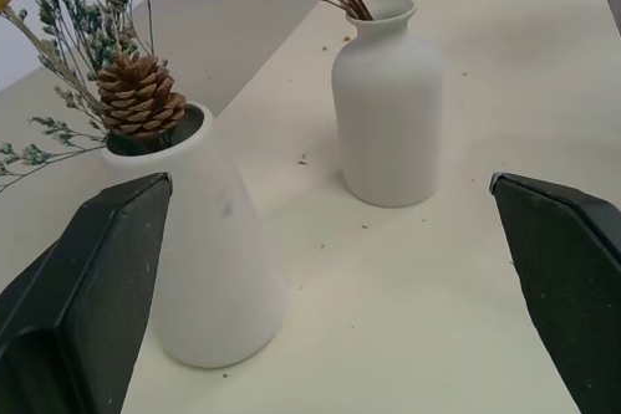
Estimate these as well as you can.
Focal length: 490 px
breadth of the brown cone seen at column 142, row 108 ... 3.3 centimeters
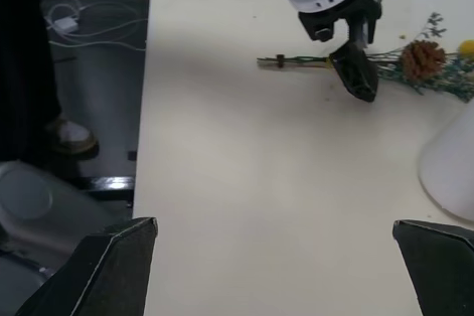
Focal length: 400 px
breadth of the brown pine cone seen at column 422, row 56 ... 4.1 centimeters
